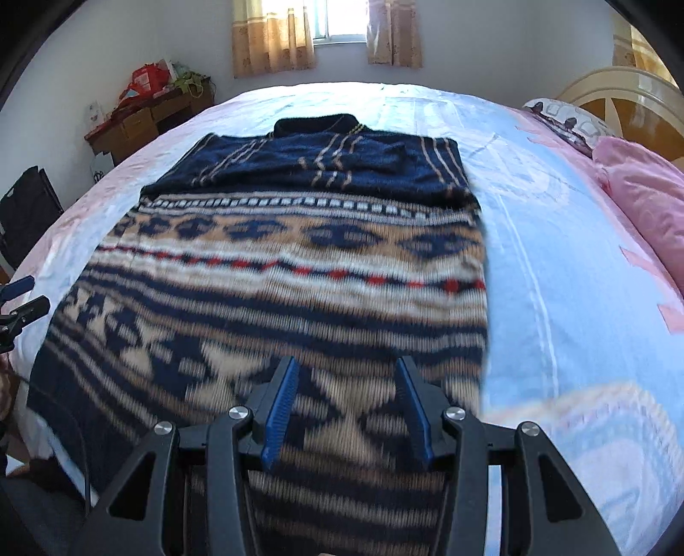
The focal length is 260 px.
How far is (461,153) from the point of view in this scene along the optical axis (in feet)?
1.142

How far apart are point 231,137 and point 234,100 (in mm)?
819

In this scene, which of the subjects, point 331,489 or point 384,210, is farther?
point 384,210

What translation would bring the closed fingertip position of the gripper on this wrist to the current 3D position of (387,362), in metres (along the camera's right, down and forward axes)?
(0.022, 0.000, 0.005)

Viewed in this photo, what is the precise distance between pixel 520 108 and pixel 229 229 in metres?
2.351

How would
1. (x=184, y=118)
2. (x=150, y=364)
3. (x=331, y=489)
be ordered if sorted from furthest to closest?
(x=184, y=118), (x=150, y=364), (x=331, y=489)

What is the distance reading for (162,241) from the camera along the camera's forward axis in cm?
22.0

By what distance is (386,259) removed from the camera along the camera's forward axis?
0.604 feet

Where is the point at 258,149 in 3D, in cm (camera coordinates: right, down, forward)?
(-12.7, -21.5, 33.5)

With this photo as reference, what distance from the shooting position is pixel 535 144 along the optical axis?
0.433 metres

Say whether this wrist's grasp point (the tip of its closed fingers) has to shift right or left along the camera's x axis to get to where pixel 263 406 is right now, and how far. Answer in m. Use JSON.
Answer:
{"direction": "left", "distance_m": 0.027}

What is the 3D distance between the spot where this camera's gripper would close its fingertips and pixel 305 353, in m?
0.025

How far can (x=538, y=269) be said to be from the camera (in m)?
0.179

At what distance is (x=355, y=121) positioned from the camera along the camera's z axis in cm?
34.4

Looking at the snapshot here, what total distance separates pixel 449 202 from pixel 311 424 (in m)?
0.219

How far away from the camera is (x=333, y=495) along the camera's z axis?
0.092 metres

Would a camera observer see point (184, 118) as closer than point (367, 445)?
No

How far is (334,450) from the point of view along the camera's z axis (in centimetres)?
10.6

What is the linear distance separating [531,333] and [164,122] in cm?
250.4

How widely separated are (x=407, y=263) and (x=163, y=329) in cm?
17.9

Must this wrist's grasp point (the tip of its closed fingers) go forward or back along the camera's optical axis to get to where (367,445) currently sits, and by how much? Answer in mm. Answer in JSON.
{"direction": "back", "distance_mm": 22}

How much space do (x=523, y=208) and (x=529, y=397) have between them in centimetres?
23.5

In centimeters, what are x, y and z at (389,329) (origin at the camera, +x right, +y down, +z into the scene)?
(2.6, 2.0, 14.7)

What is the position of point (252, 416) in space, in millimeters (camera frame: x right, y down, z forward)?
(-28, 38, 71)

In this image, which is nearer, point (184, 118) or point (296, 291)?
point (296, 291)

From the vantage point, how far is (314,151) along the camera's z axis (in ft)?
1.013

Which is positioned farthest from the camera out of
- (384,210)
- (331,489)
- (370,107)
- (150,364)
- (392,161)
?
(370,107)
